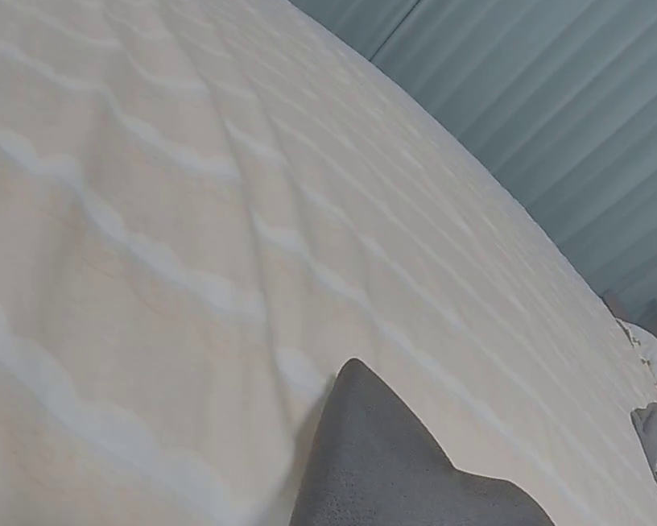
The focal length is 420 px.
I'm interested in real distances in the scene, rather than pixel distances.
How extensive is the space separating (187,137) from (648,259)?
1.96m

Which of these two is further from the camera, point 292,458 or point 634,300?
point 634,300

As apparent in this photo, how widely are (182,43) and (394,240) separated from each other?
26.4cm

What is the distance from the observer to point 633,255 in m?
1.59

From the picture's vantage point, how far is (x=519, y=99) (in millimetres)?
1452

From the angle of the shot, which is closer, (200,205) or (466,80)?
(200,205)

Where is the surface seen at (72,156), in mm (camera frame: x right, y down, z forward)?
(-113, -55, 176)

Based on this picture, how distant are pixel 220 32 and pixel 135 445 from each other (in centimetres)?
50.6

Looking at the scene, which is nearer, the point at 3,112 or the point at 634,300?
the point at 3,112

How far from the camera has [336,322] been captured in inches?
8.50

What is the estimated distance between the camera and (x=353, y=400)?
0.16 meters

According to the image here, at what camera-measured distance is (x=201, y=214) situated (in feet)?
0.66

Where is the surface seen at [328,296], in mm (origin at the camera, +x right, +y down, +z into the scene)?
(0, 17, 228)

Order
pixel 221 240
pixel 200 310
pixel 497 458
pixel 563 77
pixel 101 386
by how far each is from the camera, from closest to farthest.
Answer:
1. pixel 101 386
2. pixel 200 310
3. pixel 221 240
4. pixel 497 458
5. pixel 563 77

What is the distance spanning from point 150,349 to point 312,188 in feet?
0.66

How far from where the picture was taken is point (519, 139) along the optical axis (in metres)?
1.51

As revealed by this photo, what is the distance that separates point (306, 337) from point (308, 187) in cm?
14.7

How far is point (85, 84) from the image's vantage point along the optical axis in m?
0.23

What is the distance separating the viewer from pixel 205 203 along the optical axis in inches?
8.24

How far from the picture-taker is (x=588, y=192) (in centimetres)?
152.0

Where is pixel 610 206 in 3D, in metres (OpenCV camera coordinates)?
(1.082, -0.277, 1.516)

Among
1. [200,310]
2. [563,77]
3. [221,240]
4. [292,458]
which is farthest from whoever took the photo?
[563,77]

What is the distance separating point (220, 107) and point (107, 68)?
84 millimetres
